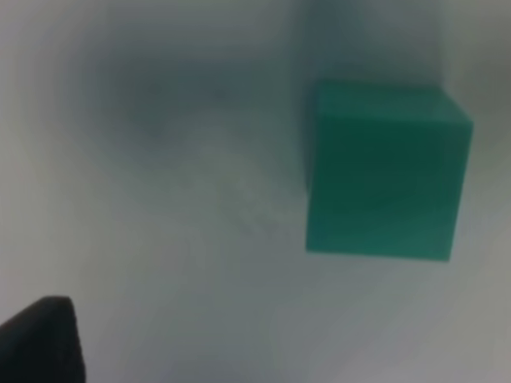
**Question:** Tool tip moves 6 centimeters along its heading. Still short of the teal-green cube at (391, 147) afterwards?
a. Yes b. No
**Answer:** b. No

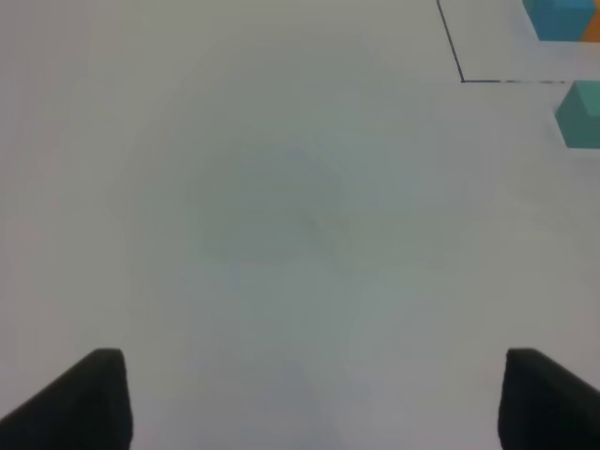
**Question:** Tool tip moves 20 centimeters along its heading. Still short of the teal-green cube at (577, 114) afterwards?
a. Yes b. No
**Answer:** a. Yes

